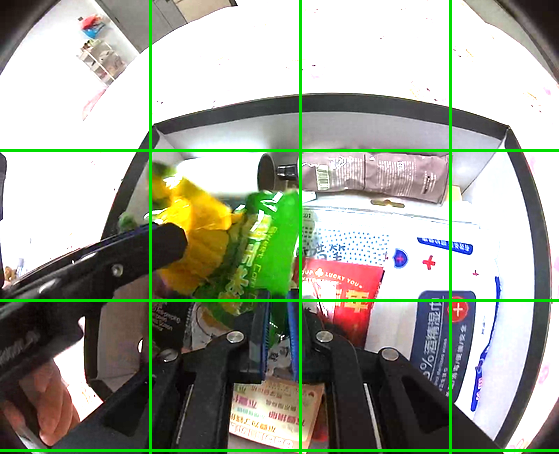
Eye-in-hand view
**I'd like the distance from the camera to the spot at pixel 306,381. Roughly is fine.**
The spot at pixel 306,381 appears at a camera distance of 6 cm.

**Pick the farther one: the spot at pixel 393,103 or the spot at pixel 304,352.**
Of the spot at pixel 393,103 and the spot at pixel 304,352, the one with the larger depth is the spot at pixel 393,103.

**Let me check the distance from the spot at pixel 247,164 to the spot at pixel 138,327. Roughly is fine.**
The vector from the spot at pixel 247,164 to the spot at pixel 138,327 has a length of 18 cm.

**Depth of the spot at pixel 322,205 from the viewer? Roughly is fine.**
Looking through the camera, the spot at pixel 322,205 is about 16 cm away.

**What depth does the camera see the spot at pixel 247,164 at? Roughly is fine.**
The camera depth at the spot at pixel 247,164 is 16 cm.

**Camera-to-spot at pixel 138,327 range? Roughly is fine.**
The z-distance from the camera to the spot at pixel 138,327 is 16 cm.

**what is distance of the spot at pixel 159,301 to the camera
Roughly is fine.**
The spot at pixel 159,301 sits 17 cm from the camera.

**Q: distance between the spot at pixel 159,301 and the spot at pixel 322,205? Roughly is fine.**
Straight-line distance, the spot at pixel 159,301 to the spot at pixel 322,205: 16 cm.

